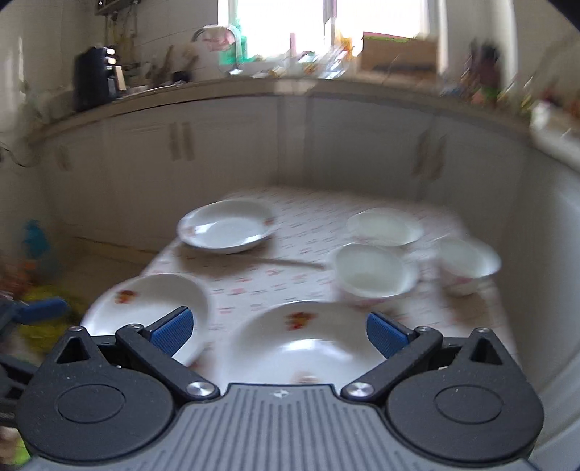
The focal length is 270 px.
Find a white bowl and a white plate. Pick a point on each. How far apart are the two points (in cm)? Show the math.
White bowl: at (466, 260), depth ≈ 36.7 cm
White plate: at (228, 226), depth ≈ 52.9 cm
Difference in the image plane ≈ 41.2 cm
Depth difference = 52.9 - 36.7 = 16.2 cm
Total distance = √(difference in the image plane² + depth difference²) = √(41.2² + 16.2²) = 44.3 cm
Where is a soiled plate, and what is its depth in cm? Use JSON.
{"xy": [303, 342], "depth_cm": 29.8}
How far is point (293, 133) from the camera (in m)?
0.77
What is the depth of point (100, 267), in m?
1.30
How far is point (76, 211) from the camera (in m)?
1.24
